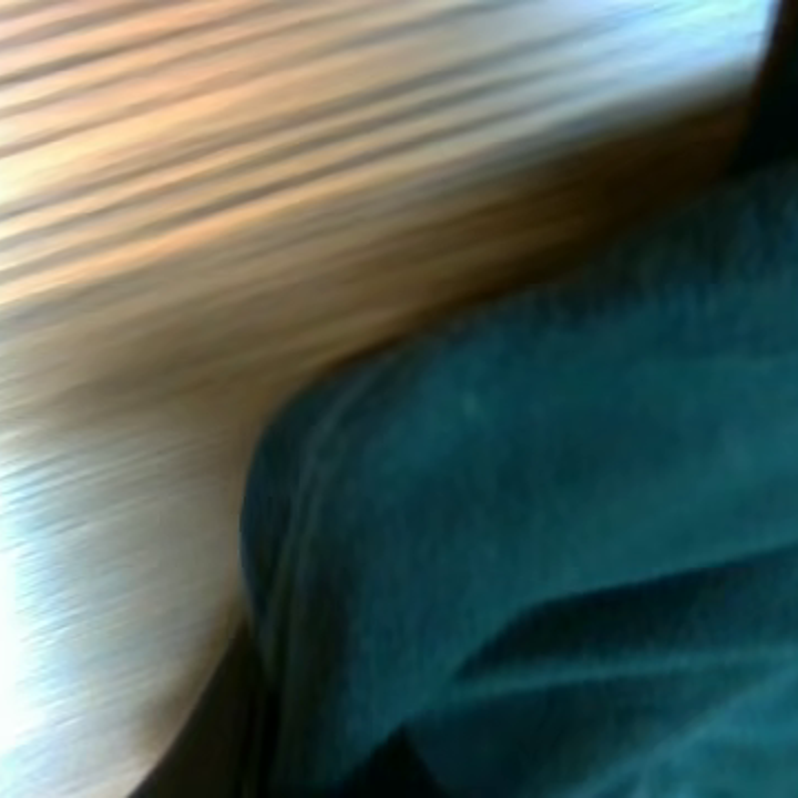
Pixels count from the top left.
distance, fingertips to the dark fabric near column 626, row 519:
4.9 cm
